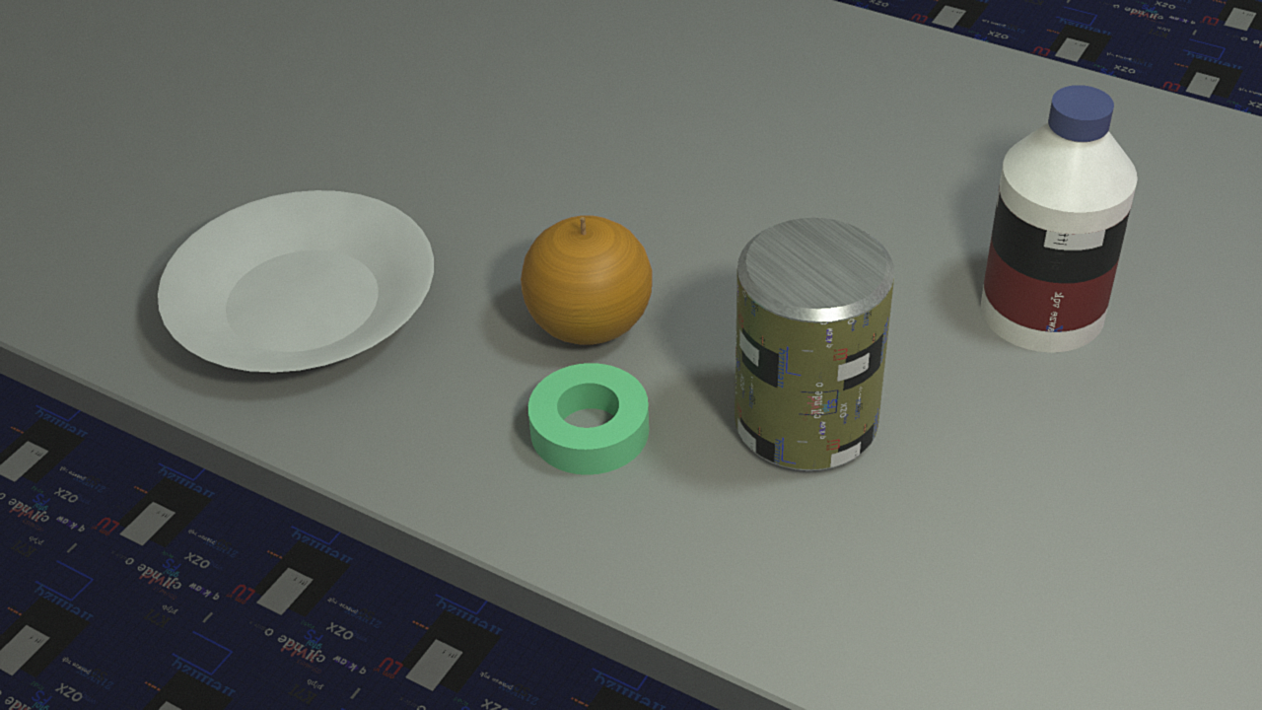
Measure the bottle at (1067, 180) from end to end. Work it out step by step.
True size ≈ 14.7 cm
Edge pixels: (1029, 349), (1089, 86)
Size in pixels = √((1089 − 1029)² + (349 − 86)²) = 270 px
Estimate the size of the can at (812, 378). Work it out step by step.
True size ≈ 12.5 cm
Edge pixels: (811, 470), (816, 218)
Size in pixels = √((816 − 811)² + (470 − 218)²) = 252 px
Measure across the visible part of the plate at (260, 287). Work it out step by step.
True size ≈ 15.3 cm
Edge pixels: (158, 308), (432, 253)
Size in pixels = √((432 − 158)² + (308 − 253)²) = 279 px
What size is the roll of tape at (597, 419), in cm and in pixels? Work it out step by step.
True size ≈ 6.0 cm
Edge pixels: (529, 419), (648, 419)
Size in pixels = 648 − 529 = 119 px
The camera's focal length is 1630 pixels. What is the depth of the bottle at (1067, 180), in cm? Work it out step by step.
Depth = focal length × true size / size in pixels = 1630 × 14.7 / 270 = 88.7 cm
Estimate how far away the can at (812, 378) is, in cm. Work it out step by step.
Depth = focal length × true size / size in pixels = 1630 × 12.5 / 252 = 80.9 cm
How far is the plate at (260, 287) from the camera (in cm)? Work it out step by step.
Depth = focal length × true size / size in pixels = 1630 × 15.3 / 279 = 89.4 cm
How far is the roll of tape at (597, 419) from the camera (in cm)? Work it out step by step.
Depth = focal length × true size / size in pixels = 1630 × 6.0 / 119 = 82.2 cm
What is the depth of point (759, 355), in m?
0.779
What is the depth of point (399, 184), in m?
1.003
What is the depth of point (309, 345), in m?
0.896
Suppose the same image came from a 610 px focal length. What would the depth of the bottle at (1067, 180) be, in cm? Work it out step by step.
Depth = focal length × true size / size in pixels = 610 × 14.7 / 270 = 33.2 cm
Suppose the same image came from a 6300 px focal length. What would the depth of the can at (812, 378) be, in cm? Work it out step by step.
Depth = focal length × true size / size in pixels = 6300 × 12.5 / 252 = 312.5 cm
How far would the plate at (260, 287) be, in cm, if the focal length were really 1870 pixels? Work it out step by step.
Depth = focal length × true size / size in pixels = 1870 × 15.3 / 279 = 102.5 cm
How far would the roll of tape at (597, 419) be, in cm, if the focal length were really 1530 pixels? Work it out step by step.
Depth = focal length × true size / size in pixels = 1530 × 6.0 / 119 = 77.1 cm
